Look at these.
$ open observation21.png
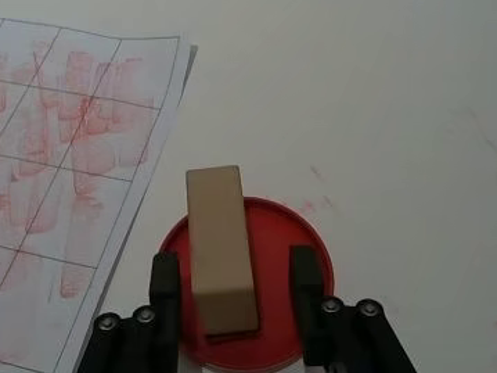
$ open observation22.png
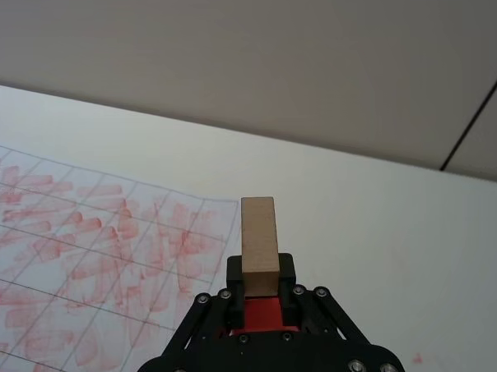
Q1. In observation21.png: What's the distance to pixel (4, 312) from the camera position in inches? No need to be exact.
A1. 8

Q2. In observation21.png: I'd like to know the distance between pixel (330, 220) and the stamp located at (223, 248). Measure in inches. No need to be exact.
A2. 3

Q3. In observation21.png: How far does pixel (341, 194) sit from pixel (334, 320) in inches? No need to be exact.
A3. 3

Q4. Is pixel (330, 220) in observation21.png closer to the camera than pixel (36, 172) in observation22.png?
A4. yes

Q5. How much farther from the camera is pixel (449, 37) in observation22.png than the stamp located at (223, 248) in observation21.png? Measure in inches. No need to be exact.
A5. 4

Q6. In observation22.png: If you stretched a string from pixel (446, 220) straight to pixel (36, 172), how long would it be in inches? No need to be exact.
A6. 15

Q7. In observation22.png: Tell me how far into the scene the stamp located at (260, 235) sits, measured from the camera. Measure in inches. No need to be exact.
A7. 7

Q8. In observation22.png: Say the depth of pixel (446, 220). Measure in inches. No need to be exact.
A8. 12

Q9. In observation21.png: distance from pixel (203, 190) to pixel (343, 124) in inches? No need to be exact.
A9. 4

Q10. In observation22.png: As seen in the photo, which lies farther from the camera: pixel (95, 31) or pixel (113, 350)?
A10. pixel (95, 31)

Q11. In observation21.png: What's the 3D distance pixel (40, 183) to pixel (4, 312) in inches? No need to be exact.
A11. 2

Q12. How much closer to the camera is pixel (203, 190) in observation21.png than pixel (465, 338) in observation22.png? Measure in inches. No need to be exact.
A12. 2

